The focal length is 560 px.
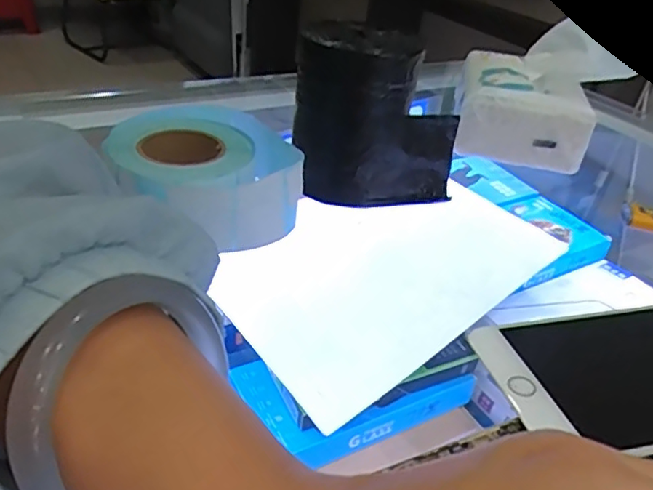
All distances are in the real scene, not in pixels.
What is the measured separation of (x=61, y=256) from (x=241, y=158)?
144mm

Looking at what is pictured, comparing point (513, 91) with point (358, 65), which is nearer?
point (358, 65)

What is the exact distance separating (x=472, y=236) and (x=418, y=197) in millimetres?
165

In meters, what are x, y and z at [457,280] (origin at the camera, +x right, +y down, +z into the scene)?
(0.118, 0.032, 0.504)

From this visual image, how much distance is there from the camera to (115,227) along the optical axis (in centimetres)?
16.9

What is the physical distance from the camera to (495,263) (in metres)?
0.513

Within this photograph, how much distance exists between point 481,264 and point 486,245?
19 millimetres

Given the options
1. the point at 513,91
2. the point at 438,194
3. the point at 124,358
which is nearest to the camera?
the point at 124,358

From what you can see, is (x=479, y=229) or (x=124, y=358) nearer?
(x=124, y=358)

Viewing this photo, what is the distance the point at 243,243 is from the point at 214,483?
17.1 centimetres

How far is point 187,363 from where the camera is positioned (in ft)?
0.503

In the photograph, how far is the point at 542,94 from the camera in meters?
0.393

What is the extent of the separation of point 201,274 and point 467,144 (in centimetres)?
25.7

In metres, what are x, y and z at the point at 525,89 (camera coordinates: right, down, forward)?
(0.140, -0.109, 0.395)

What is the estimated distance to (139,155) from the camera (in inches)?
11.10

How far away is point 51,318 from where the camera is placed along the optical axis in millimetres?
141

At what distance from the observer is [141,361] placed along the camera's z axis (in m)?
0.146

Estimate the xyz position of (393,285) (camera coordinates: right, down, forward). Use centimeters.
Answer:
(5.6, 3.4, 47.4)

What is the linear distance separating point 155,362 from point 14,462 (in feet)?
0.140

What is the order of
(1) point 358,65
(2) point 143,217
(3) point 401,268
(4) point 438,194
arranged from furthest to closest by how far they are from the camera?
(3) point 401,268 > (4) point 438,194 > (1) point 358,65 > (2) point 143,217

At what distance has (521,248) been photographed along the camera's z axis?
1.703ft

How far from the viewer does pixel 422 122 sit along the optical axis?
0.322m

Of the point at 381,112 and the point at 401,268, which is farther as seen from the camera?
the point at 401,268
